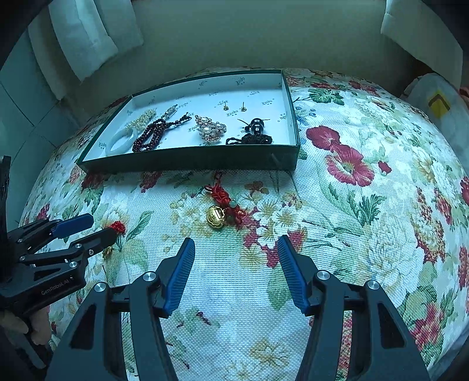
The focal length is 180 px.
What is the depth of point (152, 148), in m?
0.222
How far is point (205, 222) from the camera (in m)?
0.161
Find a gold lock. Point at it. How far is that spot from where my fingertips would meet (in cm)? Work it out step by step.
Where the fingertips would meet: pixel (238, 245), depth ≈ 12.9 cm
Gold lock: pixel (215, 214), depth ≈ 15.5 cm
Ahead = object depth − fingertip depth = 15.5 − 12.9 = 2.6 cm
Right of the fingertips ≈ -1.9 cm
Down from the fingertips ≈ -2.0 cm
Straight-line distance = √(ahead² + right² + down²) = √(2.6² + (-1.9)² + (-2.0)²) = 3.8 cm
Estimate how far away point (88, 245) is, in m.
0.111
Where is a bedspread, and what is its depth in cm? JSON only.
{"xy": [373, 201], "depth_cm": 14.4}
